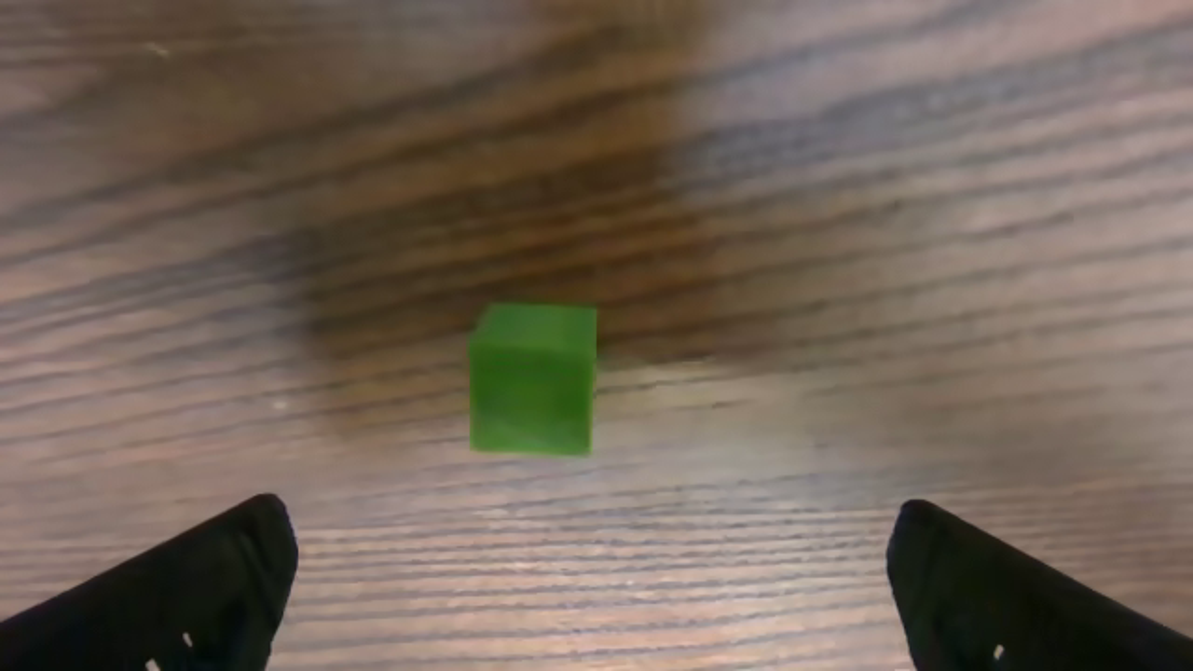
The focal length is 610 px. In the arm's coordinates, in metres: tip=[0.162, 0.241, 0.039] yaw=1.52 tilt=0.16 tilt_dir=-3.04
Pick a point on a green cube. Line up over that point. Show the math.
Green cube: pixel (535, 379)
Where the gripper would land: (601, 437)
Error right in the image ≈ -0.014 m
Error up in the image ≈ 0.013 m
Image right, in the arm's axes = (cos(yaw), sin(yaw)) = (cos(1.52), sin(1.52)) = (0.051, 0.999)
Image up, in the arm's axes = (-sin(yaw), cos(yaw)) = (-0.999, 0.051)
Move = error right × image right + error up × image up = -0.014 × (0.051, 0.999) + 0.013 × (-0.999, 0.051) = (-0.014, -0.013) m
Goal = tip + move = (0.162, 0.241) + (-0.014, -0.013) = (0.148, 0.228) m
Distance to move = √((-0.014)² + (-0.013)²) = 0.019 m
Lined up to begin with (within 0.02 m)? 0.019 < 0.02, so yes
